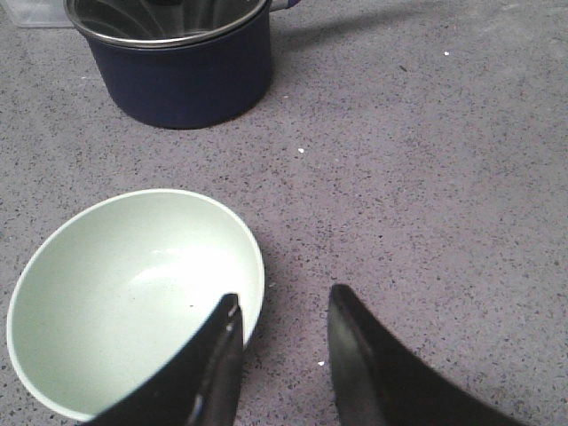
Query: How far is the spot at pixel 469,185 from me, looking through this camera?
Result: About 0.345 m.
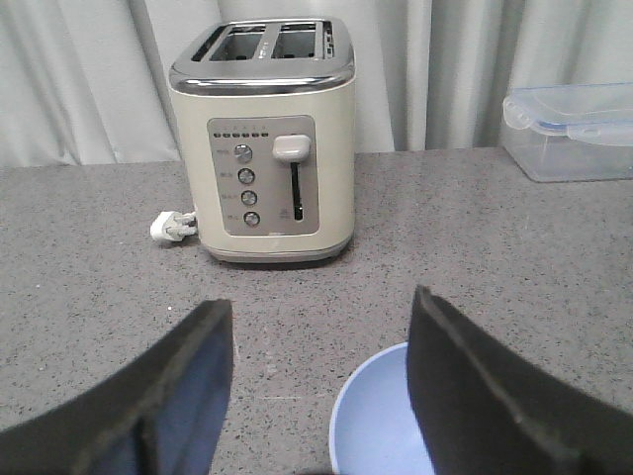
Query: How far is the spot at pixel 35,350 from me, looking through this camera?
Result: About 0.386 m.
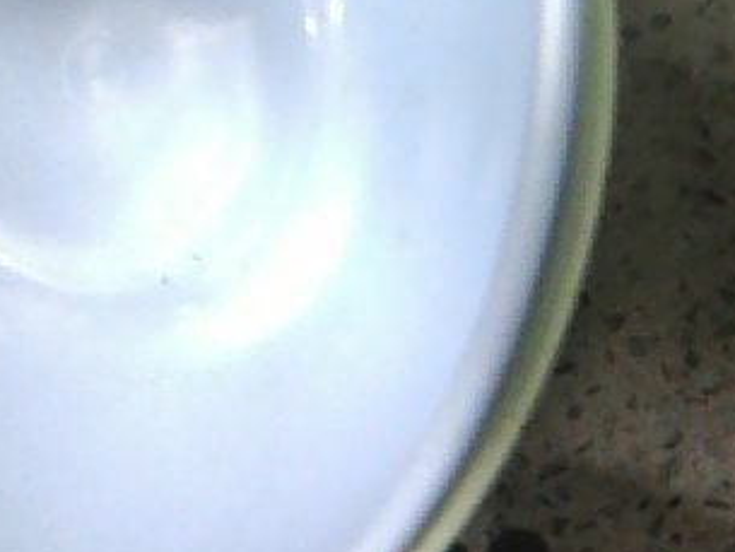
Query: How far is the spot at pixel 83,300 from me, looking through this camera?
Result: About 0.156 m.
